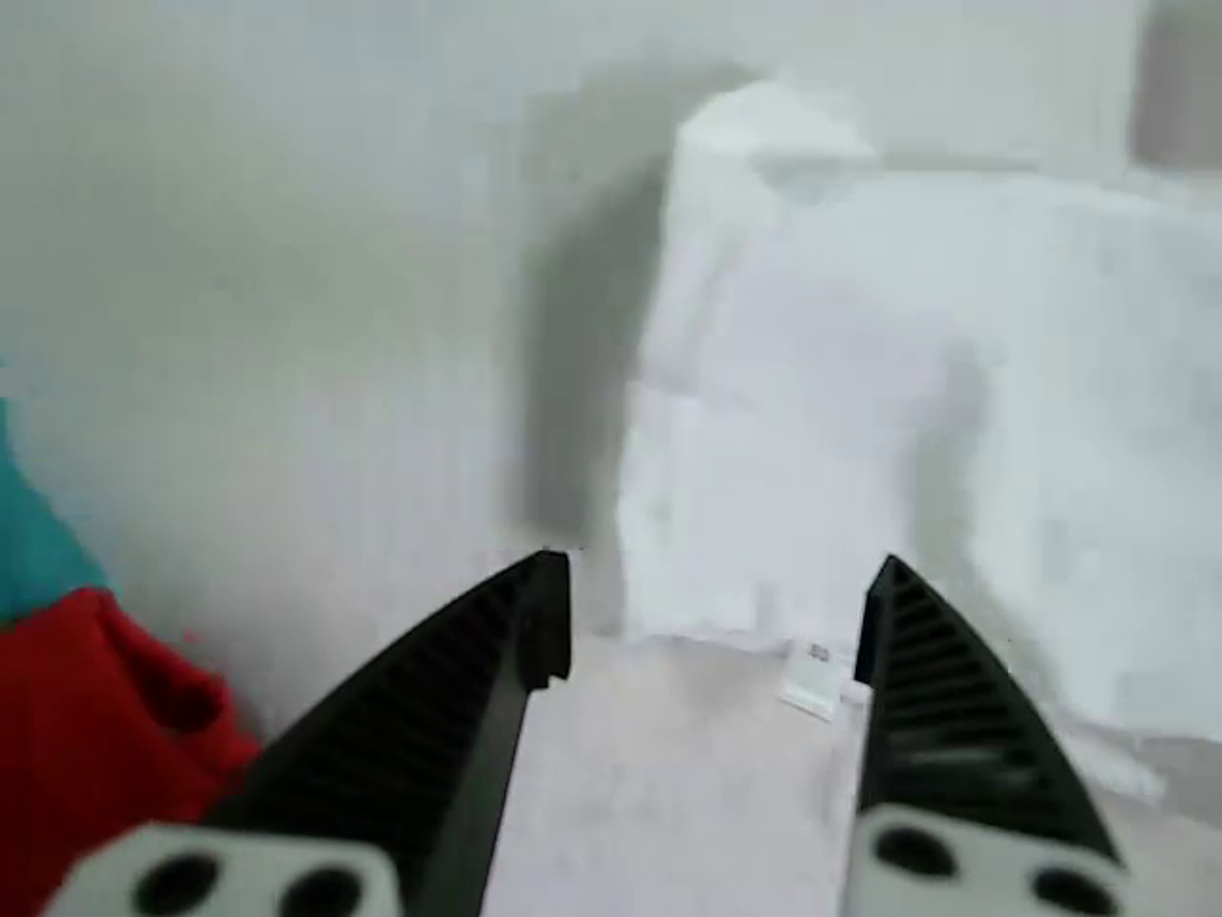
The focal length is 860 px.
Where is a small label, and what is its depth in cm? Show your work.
Position in the image: (816, 677)
Edge pixels: (805, 710), (823, 646)
Apparent span = √((823 − 805)² + (710 − 646)²) = 66 px
Physical span ≈ 1.8 cm
Distance from the camera = focal length × physical span ÷ apparent span = 860 × 1.8 ÷ 66 = 23.5 cm
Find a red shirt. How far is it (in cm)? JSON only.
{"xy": [77, 747], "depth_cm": 16.5}
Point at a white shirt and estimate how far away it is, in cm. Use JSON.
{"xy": [917, 383], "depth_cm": 20.8}
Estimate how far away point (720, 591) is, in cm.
21.8
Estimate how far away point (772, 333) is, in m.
0.207
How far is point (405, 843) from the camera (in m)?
0.080
